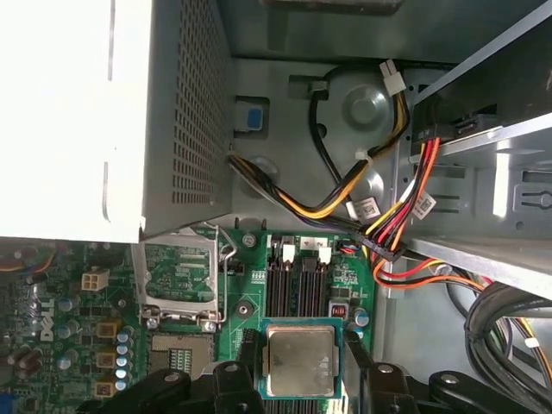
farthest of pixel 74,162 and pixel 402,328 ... pixel 402,328
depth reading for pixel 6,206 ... 7 cm
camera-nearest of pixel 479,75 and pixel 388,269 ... pixel 479,75
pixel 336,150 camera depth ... 22 cm
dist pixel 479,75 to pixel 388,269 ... 12 cm
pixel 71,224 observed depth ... 7 cm
